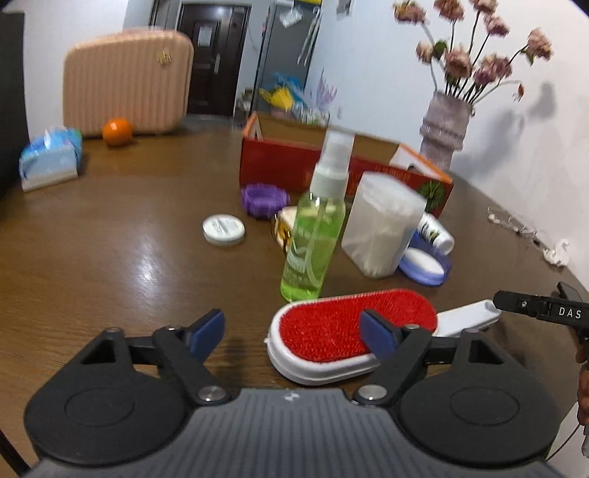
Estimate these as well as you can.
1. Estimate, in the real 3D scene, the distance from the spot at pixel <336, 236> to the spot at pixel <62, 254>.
9.9 in.
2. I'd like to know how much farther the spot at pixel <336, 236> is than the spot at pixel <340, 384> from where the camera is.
1.0 in.
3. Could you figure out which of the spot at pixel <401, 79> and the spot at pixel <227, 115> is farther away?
The spot at pixel <227, 115>.
